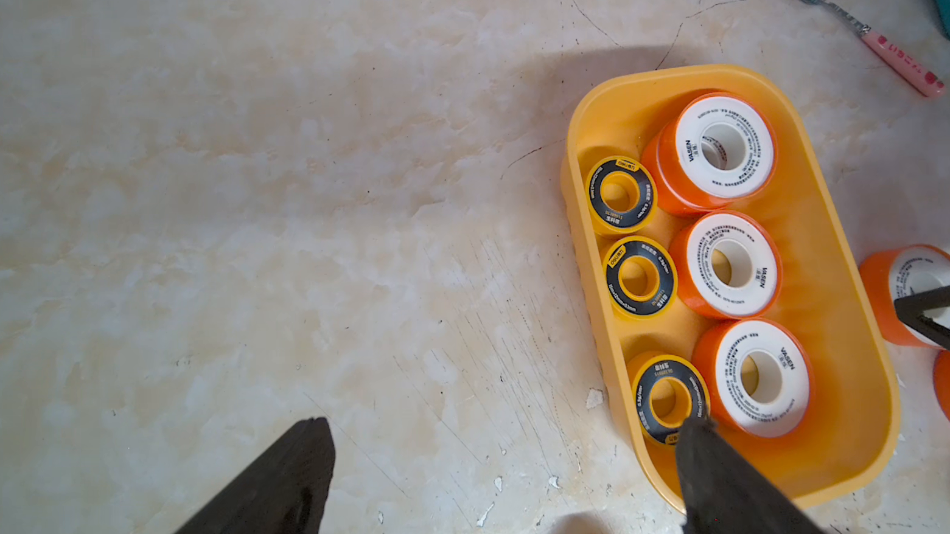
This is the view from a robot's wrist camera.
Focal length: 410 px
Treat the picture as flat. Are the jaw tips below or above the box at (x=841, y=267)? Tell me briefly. The jaw tips appear below the box at (x=841, y=267) in the picture.
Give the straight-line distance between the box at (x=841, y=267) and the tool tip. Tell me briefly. Measured from the fingertips, the box is 262 mm away.
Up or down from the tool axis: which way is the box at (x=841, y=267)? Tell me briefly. It's down.
